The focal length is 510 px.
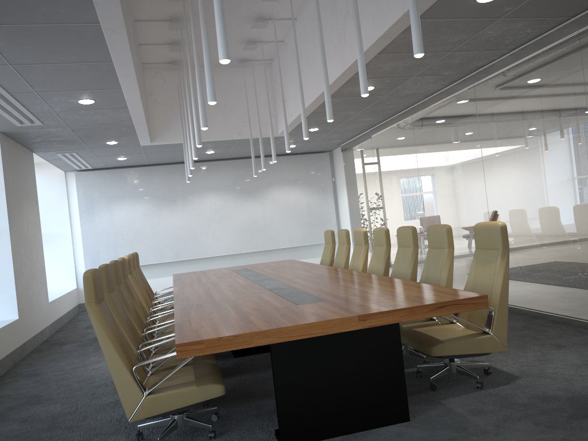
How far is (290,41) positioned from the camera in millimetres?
8997

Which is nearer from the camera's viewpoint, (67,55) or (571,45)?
(67,55)

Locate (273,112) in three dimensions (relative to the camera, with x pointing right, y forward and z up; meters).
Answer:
(-0.44, 10.72, 2.28)

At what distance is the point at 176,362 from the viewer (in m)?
4.61

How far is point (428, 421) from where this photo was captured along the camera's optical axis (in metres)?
3.81

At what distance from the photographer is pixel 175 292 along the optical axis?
6.36m

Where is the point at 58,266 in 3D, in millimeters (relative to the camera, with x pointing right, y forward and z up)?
(-5816, 12563, -1140)

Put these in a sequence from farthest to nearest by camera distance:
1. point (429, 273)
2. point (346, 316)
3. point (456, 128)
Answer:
1. point (456, 128)
2. point (429, 273)
3. point (346, 316)

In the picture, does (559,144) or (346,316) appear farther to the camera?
(559,144)

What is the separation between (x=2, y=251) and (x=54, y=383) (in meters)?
2.78

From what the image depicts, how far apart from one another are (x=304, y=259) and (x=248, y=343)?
421 inches

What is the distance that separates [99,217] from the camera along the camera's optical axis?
12.7 m

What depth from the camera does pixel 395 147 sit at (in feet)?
33.8

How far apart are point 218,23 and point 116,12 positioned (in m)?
1.57

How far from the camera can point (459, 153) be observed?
8.12 m

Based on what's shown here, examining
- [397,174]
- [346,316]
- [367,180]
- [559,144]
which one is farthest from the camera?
[367,180]

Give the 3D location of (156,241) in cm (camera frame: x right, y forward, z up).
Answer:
(-350, 1297, -53)

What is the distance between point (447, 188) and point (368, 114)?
7.18 ft

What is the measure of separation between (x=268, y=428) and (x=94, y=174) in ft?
33.7

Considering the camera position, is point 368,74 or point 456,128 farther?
point 456,128

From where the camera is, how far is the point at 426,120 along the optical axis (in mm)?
9004

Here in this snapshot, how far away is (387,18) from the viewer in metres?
5.27

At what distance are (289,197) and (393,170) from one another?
3.98m
